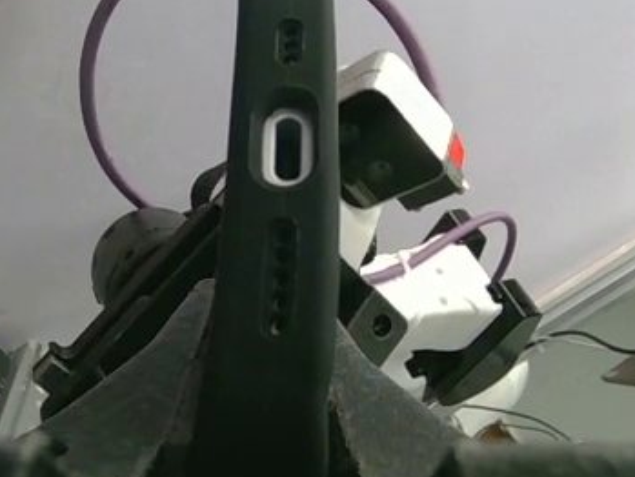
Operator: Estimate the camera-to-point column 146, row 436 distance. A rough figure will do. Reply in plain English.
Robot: Close to 8 centimetres.
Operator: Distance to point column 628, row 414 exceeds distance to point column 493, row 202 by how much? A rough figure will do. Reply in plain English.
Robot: My estimate is 278 centimetres.
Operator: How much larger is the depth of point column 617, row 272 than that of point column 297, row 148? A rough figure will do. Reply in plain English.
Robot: Point column 617, row 272 is farther by 77 centimetres.
